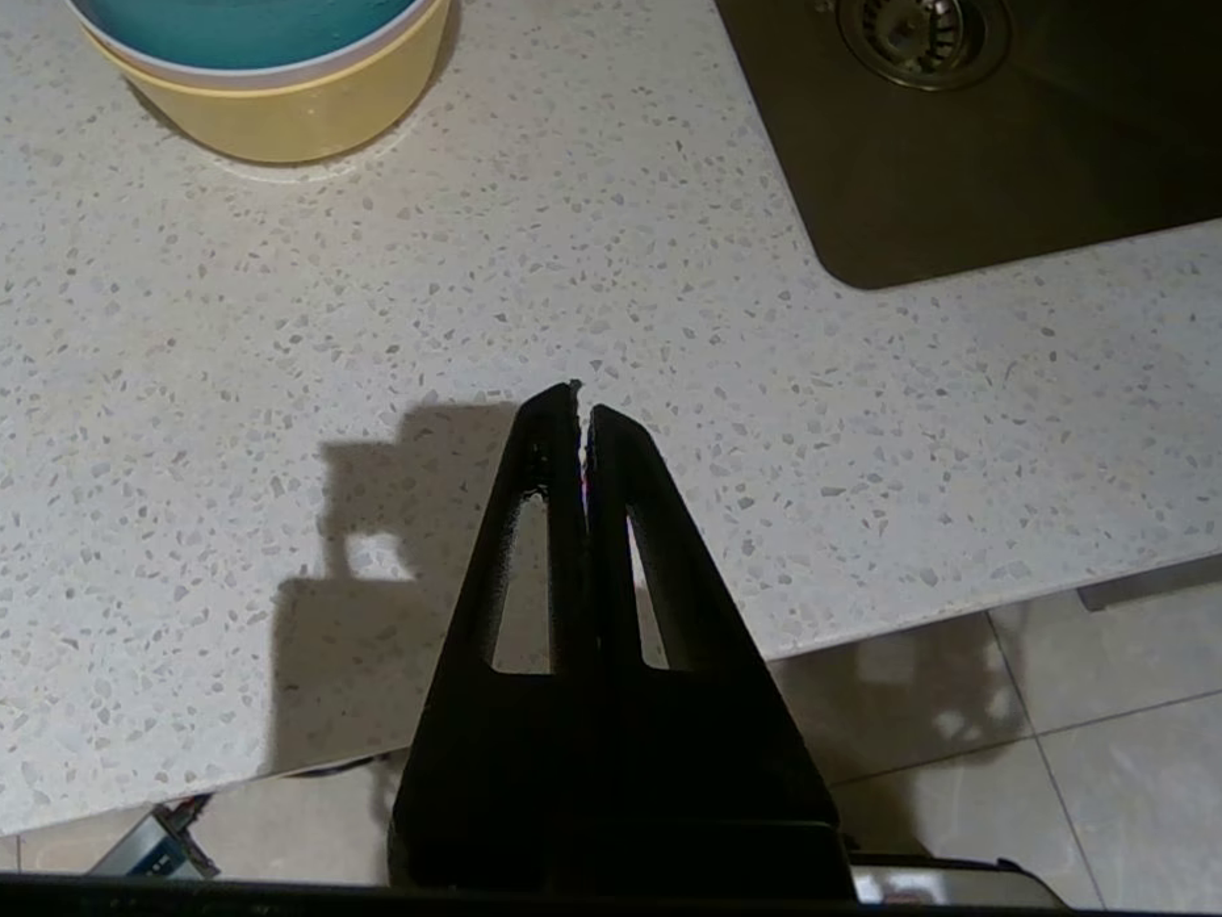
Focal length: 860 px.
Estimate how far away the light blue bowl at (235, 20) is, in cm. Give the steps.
True size ≈ 8.2 cm
Opposite edges: (93, 20), (389, 20)
Size in pixels = 389 - 93 = 296 px
Depth = focal length · true size / size in pixels = 860 · 8.2 / 296 = 23.8 cm
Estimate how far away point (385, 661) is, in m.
0.23
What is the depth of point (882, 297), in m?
0.26
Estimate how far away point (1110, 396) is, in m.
0.25
